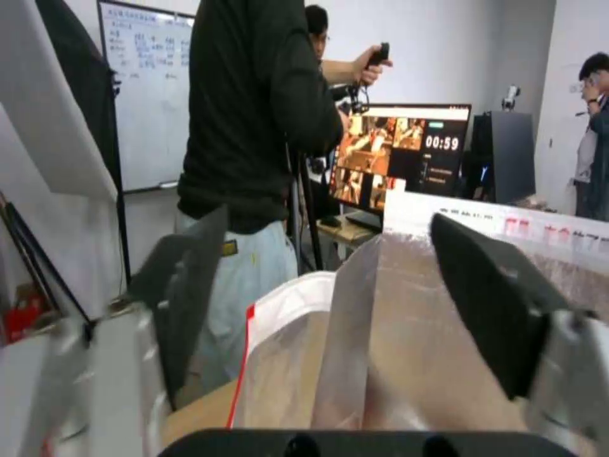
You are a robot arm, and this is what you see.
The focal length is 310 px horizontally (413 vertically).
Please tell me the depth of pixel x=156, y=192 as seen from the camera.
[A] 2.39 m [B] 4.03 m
[A]
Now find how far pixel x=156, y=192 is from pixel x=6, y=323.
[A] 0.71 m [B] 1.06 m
[B]
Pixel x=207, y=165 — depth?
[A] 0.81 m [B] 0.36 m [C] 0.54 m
[A]
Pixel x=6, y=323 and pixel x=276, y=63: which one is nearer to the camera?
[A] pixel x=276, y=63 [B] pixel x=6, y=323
[A]
